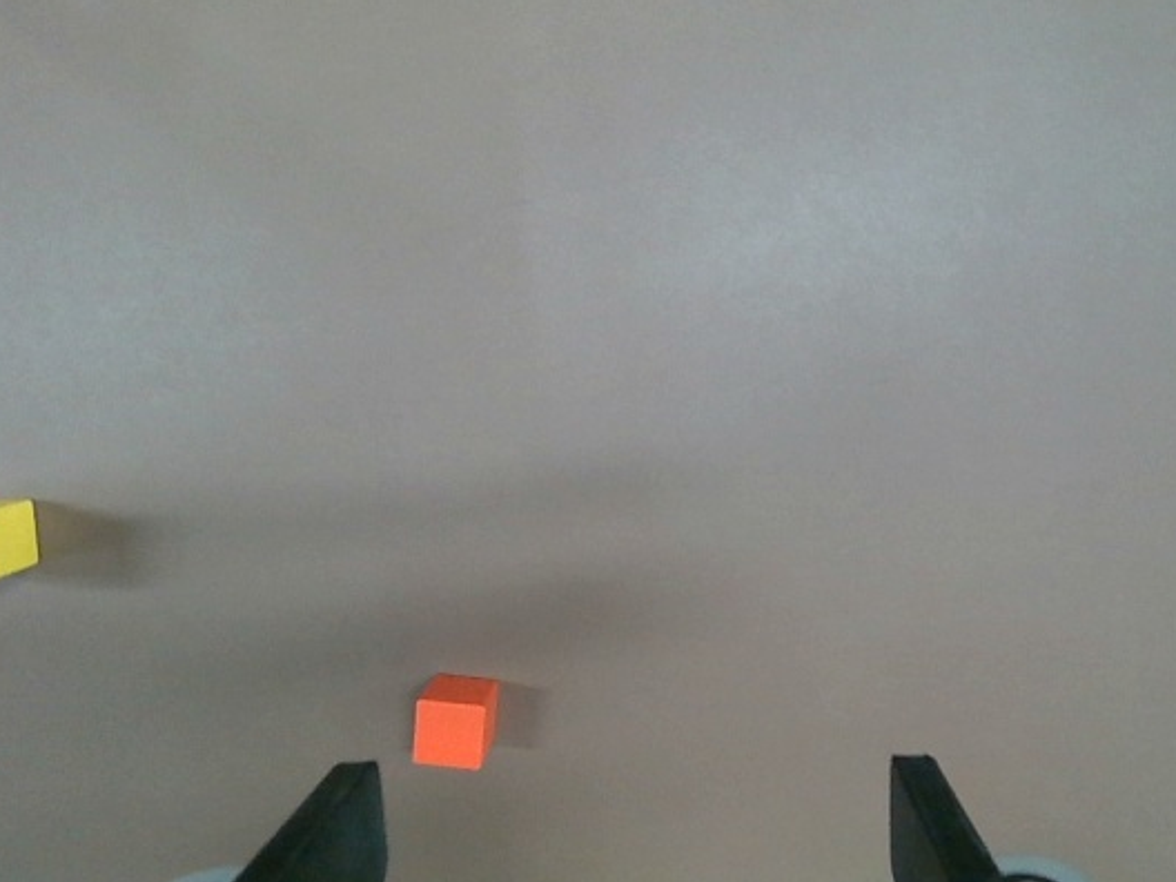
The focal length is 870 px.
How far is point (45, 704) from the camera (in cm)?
66.5
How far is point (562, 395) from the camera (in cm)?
63.4
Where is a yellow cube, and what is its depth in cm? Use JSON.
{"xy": [5, 537], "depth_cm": 61.5}
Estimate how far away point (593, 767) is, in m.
0.68
